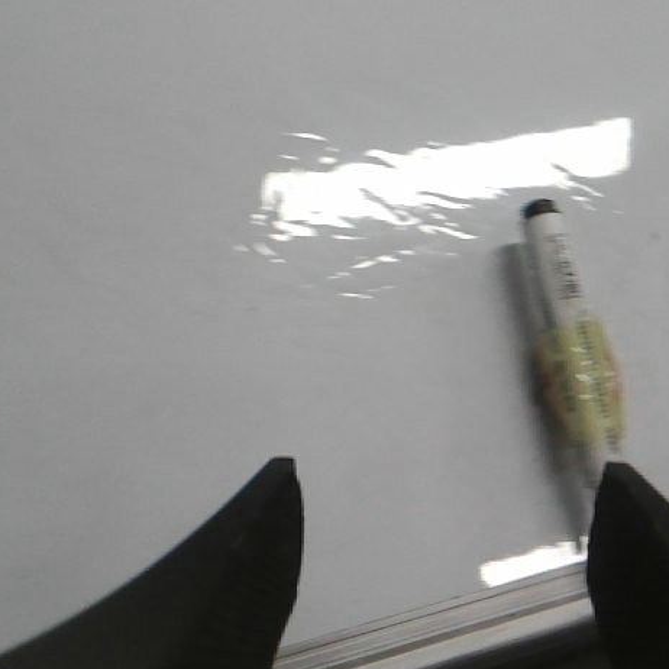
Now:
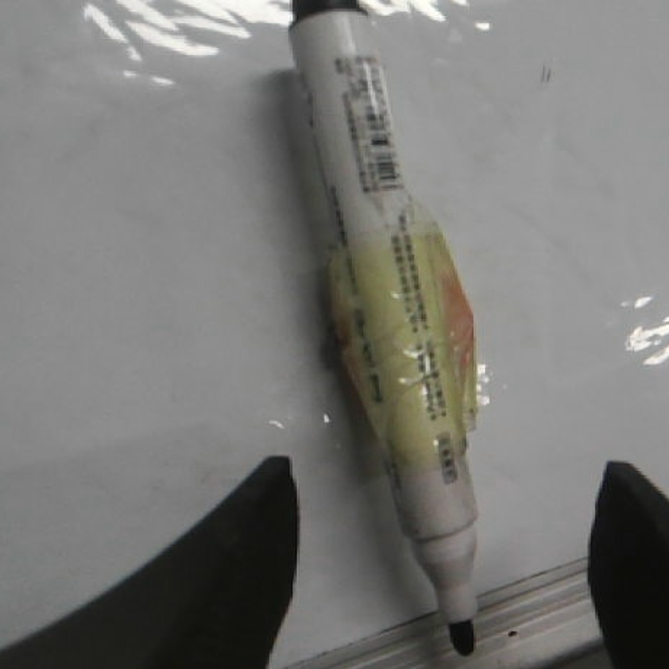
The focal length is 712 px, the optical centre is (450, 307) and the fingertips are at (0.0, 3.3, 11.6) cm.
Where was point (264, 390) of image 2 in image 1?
[498, 417]
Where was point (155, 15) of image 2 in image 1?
[449, 222]
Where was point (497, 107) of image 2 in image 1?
[628, 256]
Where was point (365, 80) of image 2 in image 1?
[562, 244]
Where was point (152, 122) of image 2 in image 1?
[447, 274]
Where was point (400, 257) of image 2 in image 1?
[583, 331]
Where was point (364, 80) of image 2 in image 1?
[561, 244]
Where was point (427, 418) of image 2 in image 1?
[599, 417]
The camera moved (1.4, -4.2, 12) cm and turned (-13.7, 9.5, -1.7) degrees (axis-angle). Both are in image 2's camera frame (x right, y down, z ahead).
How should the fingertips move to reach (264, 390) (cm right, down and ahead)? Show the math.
Match in image 1: (498, 417)
Lens distortion: small
Corrected for the turn = (498, 417) rotated by (13.7, -9.5, 1.7) degrees = (378, 245)
Shift in y = 245 - 390 = -145 px
Pixels from centre = 245 - 307 = -62 px
Depth = (focal length · move down - pixels from centre · move ahead) / shift = (712 · (-4.2) - (-62) · 12) / (-145) = (-2990.4 - (-744)) / (-145) = -2246.4 / (-145) = 15.5 cm
Right of the camera = (x - centre x) · depth / focal length = (264 - 450) · 15.5 / 712 = -4.0 cm
Down from the camera = (y - centre y) · depth / focal length = (390 - 307) · 15.5 / 712 = 1.8 cm
From the fingertips = (right, down, depth) - fingertips = (-4.0, 1.8, 15.5) - (0.0, 3.3, 11.6) = (-4.0, -1.5, 3.9) cm
Would closing now pinch that exact spot? no
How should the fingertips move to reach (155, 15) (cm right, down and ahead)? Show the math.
Match in image 1: (449, 222)
Lens distortion: small
Corrected for the turn = (449, 222) rotated by (13.7, -9.5, 1.7) degrees = (331, 36)
Shift in x = 331 - 155 = 176 px
Pixels from centre = 331 - 450 = -119 px
Depth = (focal length · move right - pixels from centre · move ahead) / shift = (712 · 1.4 - (-119) · 12) / 176 = (996.8 - (-1428)) / 176 = 2424.8 / 176 = 13.8 cm
Right of the camera = (x - centre x) · depth / focal length = (155 - 450) · 13.8 / 712 = -5.7 cm
Down from the camera = (y - centre y) · depth / focal length = (15 - 307) · 13.8 / 712 = -5.7 cm
From the fingertips = (right, down, depth) - fingertips = (-5.7, -5.7, 13.8) - (0.0, 3.3, 11.6) = (-5.7, -9.0, 2.2) cm
Would closing now pinch that exact spot? no
